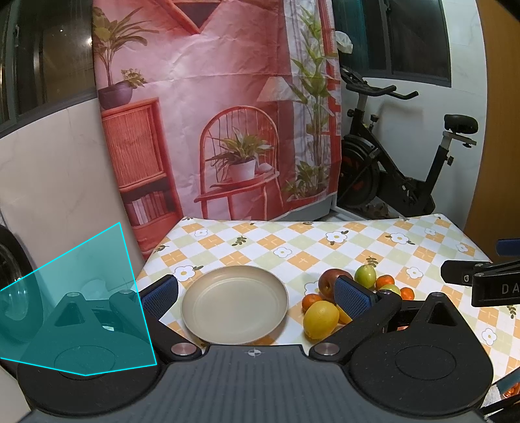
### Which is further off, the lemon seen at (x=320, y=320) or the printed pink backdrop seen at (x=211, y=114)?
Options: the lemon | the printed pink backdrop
the printed pink backdrop

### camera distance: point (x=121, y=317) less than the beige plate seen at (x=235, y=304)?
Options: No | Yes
Yes

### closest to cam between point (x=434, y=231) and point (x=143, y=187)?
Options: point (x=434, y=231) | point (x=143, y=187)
point (x=434, y=231)

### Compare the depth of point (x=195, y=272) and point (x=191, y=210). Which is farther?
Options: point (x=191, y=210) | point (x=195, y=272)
point (x=191, y=210)

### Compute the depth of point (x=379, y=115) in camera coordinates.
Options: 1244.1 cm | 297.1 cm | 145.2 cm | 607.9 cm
145.2 cm

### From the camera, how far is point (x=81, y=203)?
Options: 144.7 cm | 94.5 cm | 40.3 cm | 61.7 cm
94.5 cm

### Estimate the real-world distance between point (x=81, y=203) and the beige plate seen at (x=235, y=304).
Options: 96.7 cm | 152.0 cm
96.7 cm

